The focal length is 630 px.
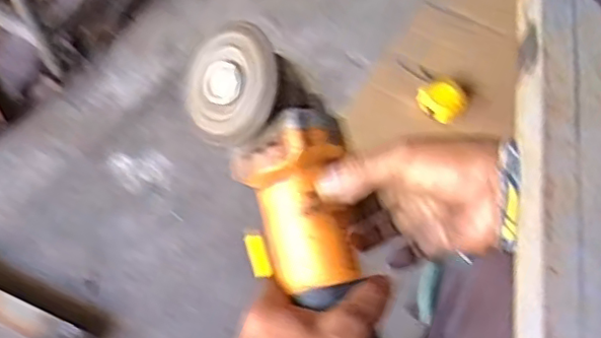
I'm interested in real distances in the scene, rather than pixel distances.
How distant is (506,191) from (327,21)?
0.828m

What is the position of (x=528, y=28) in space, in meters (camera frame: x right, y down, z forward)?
(0.129, -0.079, 0.353)

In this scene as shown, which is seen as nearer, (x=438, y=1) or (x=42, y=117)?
(x=42, y=117)

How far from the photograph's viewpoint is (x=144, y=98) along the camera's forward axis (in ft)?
3.441

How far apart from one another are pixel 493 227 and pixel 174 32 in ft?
2.868

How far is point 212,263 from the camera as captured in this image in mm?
887

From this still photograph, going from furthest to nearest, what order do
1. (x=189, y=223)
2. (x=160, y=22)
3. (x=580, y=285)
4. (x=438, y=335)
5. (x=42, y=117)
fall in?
(x=160, y=22), (x=42, y=117), (x=189, y=223), (x=438, y=335), (x=580, y=285)

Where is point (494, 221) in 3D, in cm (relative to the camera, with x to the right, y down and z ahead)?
(11.4, 3.1, 36.7)

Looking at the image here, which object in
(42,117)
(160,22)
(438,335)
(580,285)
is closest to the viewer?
(580,285)

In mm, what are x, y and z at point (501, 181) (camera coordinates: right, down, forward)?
(114, 7, 355)

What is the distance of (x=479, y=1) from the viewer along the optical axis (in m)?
1.150

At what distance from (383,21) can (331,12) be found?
9.6 centimetres

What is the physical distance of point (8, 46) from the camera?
3.467 feet

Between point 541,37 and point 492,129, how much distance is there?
69.8 cm

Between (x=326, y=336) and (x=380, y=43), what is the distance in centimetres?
81.9

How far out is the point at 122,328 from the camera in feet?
2.741

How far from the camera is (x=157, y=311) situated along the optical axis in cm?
85.3

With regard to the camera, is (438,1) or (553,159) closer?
(553,159)

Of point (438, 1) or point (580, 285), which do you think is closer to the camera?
point (580, 285)

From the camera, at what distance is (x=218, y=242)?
898 mm

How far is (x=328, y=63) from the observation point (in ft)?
3.583

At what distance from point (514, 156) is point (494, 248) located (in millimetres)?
58

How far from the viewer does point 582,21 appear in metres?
0.337
